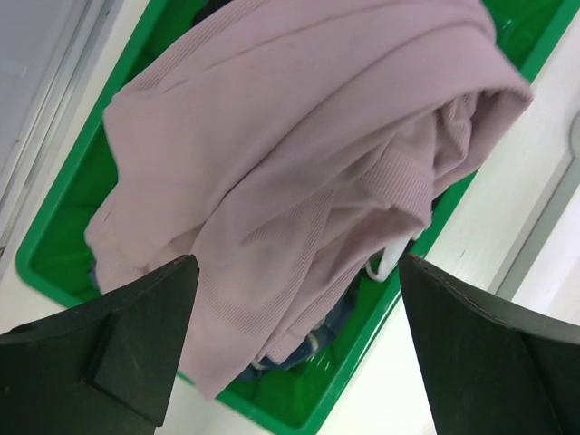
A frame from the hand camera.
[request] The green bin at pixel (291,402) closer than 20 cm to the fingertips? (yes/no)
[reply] yes
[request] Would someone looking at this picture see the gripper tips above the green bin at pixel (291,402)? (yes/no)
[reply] yes
